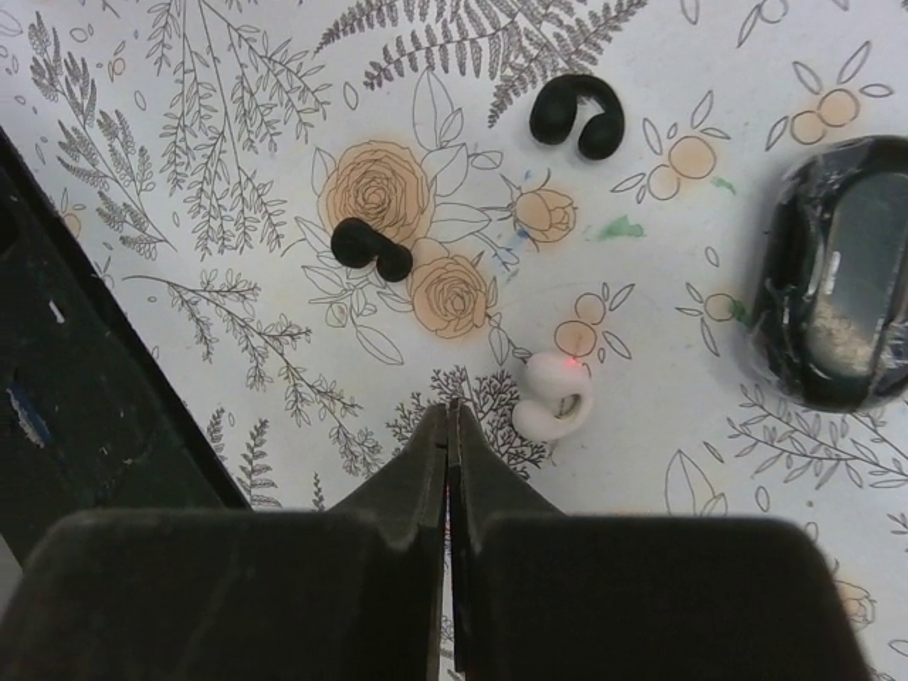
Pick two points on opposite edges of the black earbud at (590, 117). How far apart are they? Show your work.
Actual span ≈ 2.6 cm
Endpoints: (536, 99), (623, 128)
Span in the image = √((623 − 536)² + (128 − 99)²) = 92 px
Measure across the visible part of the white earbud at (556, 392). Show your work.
Actual span ≈ 2.8 cm
Endpoints: (543, 441), (567, 356)
Span in the image = √((567 − 543)² + (441 − 356)²) = 88 px
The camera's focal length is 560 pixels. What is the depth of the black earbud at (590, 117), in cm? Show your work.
Depth = focal length × actual span / span in the image = 560 × 2.6 / 92 = 15.8 cm
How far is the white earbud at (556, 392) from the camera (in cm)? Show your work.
Depth = focal length × actual span / span in the image = 560 × 2.8 / 88 = 17.8 cm
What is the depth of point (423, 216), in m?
0.18
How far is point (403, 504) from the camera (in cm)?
8.2
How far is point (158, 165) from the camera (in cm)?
21.2
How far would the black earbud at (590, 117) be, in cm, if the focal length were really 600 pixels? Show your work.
Depth = focal length × actual span / span in the image = 600 × 2.6 / 92 = 17.0 cm
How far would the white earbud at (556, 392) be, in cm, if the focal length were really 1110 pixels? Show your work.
Depth = focal length × actual span / span in the image = 1110 × 2.8 / 88 = 35.3 cm
